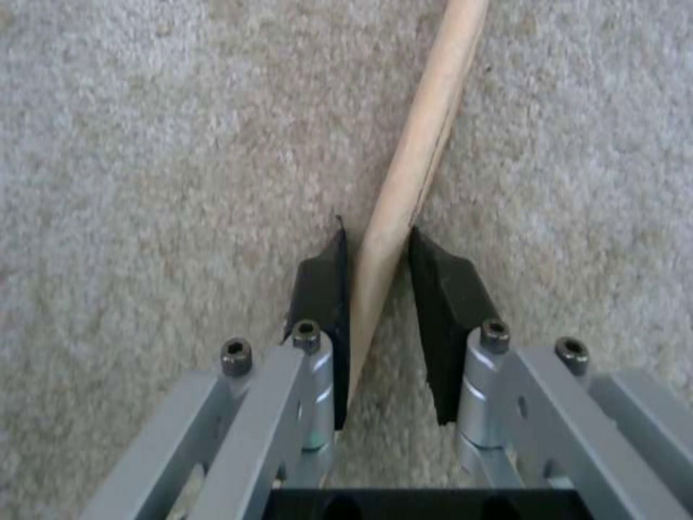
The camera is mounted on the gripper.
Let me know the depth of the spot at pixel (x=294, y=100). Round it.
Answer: Somewhere near 13 centimetres.
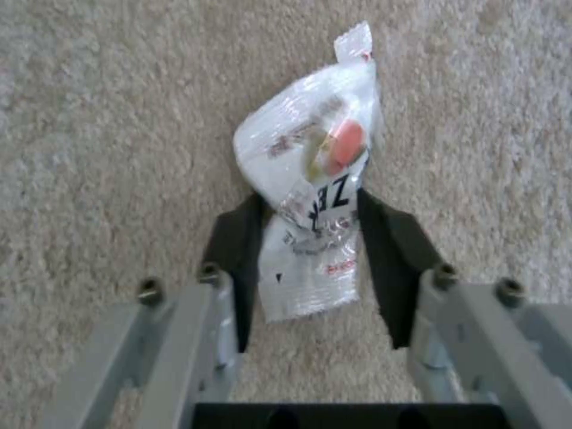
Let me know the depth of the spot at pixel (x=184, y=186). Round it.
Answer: Somewhere near 13 centimetres.
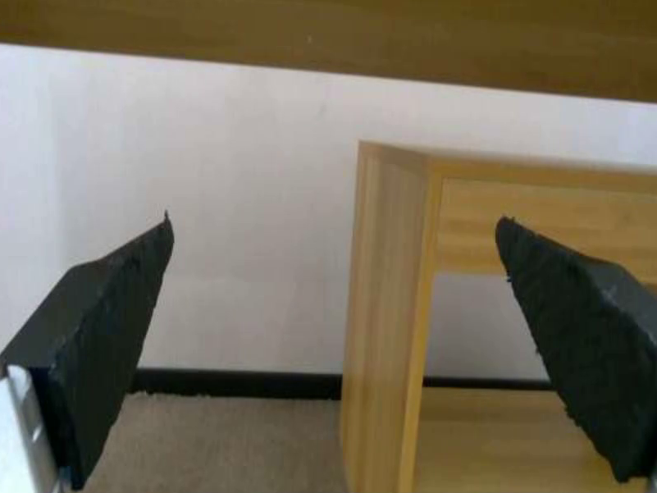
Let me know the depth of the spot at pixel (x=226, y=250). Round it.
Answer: Somewhere near 82 centimetres.
